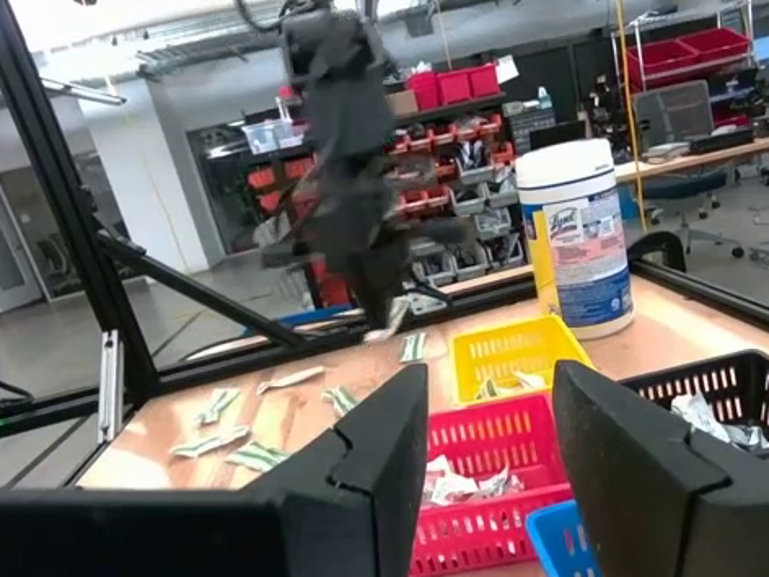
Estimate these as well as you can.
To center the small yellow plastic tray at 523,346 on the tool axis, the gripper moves 0.075m to the right and 0.181m down.
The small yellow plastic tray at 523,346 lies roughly 0.429m from the fingertips.
